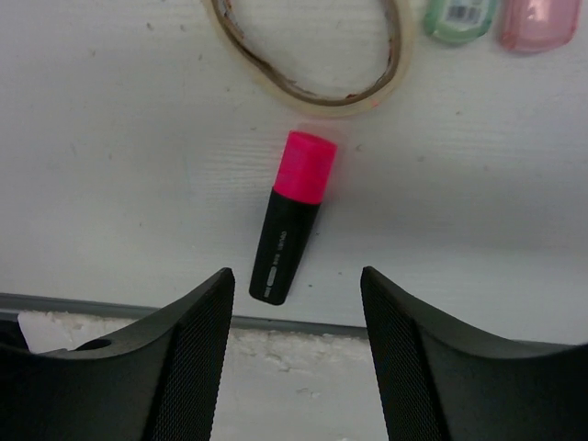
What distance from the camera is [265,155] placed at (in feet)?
0.648

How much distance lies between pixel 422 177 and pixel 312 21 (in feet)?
0.309

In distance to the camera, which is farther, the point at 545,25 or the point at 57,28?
the point at 57,28

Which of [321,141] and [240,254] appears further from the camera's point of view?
[240,254]

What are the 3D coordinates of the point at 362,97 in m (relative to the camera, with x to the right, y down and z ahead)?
(0.028, -0.059, 0.165)

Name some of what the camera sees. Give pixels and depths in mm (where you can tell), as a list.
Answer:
- tan rubber band [308, 55]
- pink-capped black highlighter [292, 216]: 193 mm

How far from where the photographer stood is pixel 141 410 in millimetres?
63

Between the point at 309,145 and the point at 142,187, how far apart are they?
0.352 feet

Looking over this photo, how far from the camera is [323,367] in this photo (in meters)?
0.241

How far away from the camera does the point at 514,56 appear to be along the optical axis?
0.535 ft

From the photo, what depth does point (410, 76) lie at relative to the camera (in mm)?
172

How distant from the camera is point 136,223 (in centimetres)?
22.7

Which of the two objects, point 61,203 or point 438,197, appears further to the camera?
point 61,203

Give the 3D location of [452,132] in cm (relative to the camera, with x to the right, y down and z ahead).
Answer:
(7.5, -4.7, 17.9)

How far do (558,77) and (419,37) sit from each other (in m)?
0.066

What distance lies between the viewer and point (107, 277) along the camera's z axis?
24.7cm

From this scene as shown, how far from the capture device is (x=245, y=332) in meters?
0.242

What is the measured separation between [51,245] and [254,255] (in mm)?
142
